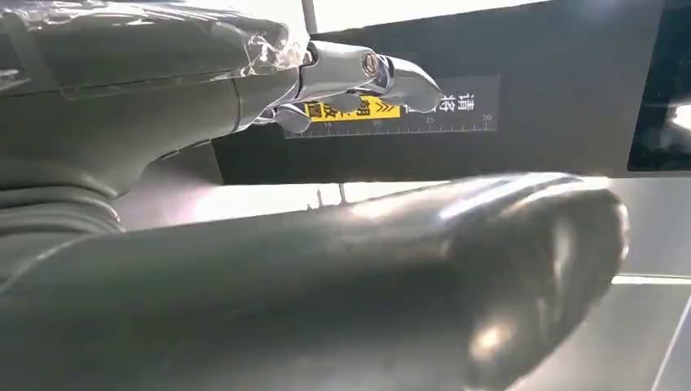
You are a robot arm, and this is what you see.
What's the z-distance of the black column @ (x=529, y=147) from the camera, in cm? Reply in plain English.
Measured from the camera, the black column @ (x=529, y=147) is 28.0 centimeters away.
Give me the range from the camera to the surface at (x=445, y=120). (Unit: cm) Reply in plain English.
The camera sees the surface at (x=445, y=120) at a depth of 28.5 centimeters.
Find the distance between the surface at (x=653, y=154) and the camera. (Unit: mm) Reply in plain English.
In this image, the depth of the surface at (x=653, y=154) is roughly 259 millimeters.
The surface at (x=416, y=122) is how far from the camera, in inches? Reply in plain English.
The range from the camera to the surface at (x=416, y=122) is 11.5 inches.
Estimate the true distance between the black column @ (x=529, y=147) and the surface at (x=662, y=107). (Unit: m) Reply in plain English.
A straight line from the black column @ (x=529, y=147) to the surface at (x=662, y=107) would be 0.089 meters long.
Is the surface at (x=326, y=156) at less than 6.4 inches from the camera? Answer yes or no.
No
